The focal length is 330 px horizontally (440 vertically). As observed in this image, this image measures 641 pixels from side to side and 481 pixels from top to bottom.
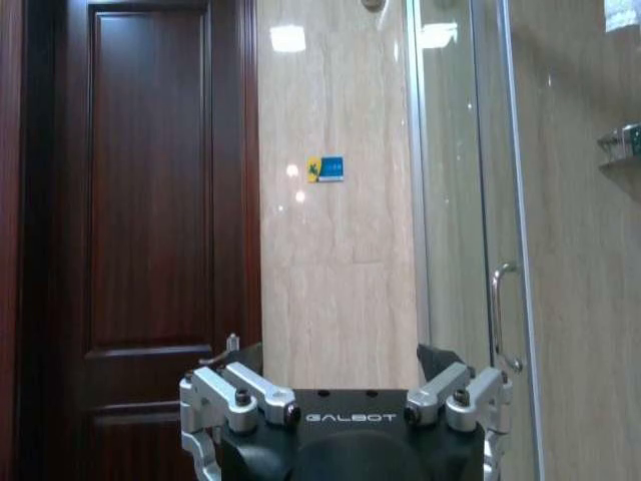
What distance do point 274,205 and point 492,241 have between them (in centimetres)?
63.8

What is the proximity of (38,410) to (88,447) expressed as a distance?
0.174m

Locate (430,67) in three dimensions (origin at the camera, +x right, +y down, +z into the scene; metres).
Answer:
(0.346, -0.431, 1.057)

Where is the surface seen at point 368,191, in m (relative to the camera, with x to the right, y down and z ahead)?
(0.144, -0.129, 1.066)

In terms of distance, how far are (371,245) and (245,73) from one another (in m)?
0.585

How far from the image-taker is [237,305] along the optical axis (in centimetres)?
110.9

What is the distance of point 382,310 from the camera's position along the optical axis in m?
1.039

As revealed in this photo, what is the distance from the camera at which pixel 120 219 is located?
1.119 m

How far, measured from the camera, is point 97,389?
1.074m

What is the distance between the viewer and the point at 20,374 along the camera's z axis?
982mm

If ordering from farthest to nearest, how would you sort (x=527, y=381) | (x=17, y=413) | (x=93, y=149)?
(x=93, y=149)
(x=17, y=413)
(x=527, y=381)

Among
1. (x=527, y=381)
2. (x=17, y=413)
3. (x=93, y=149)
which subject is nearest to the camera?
(x=527, y=381)

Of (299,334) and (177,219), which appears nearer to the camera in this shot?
(299,334)

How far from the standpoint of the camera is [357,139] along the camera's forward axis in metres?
1.078

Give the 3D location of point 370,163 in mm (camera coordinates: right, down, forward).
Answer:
(152, -199, 1074)

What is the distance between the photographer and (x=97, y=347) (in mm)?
1086

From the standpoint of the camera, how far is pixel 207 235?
1126 millimetres

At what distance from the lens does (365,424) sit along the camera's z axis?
0.118 metres

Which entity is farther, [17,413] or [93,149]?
[93,149]

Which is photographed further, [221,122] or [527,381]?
[221,122]

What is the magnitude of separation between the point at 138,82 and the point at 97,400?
83.2 centimetres

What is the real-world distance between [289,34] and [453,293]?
31.99 inches

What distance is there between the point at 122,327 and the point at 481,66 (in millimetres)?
1197
